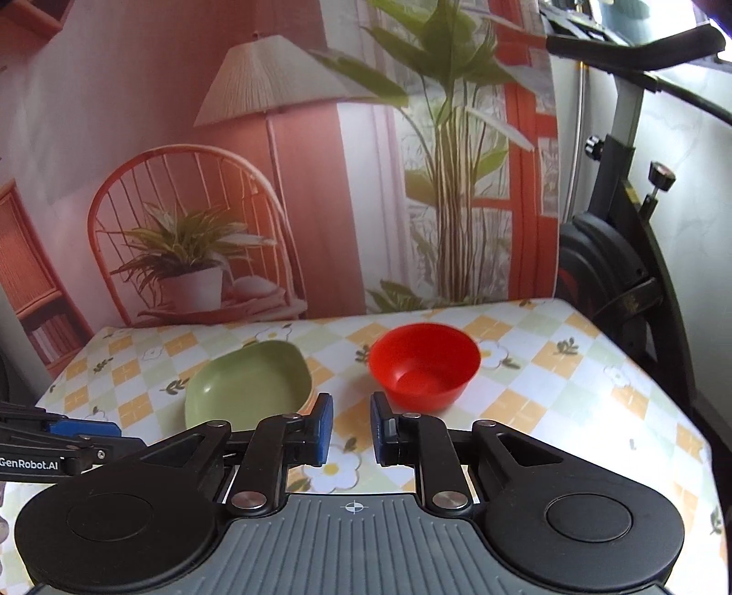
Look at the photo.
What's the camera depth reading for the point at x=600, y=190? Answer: about 20.5 in
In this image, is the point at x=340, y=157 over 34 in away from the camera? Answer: no
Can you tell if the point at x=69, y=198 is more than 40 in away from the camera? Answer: no
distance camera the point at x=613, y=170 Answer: about 18.3 in
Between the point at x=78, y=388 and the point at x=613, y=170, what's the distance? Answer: about 42.6 in
